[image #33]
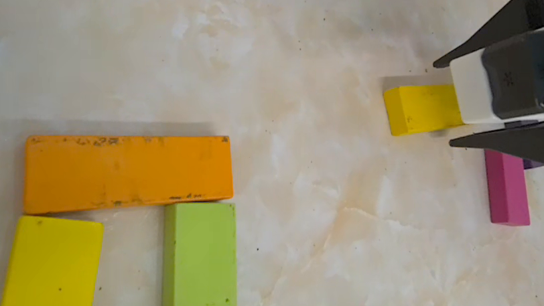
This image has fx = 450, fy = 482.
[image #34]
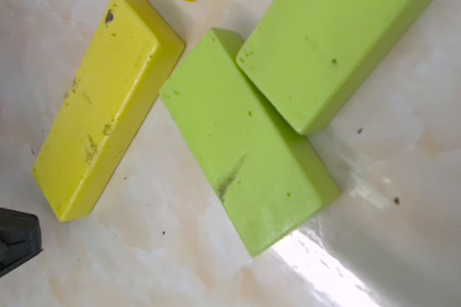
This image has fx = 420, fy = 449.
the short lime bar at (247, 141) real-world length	6.0 cm
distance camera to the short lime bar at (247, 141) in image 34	12.4 cm
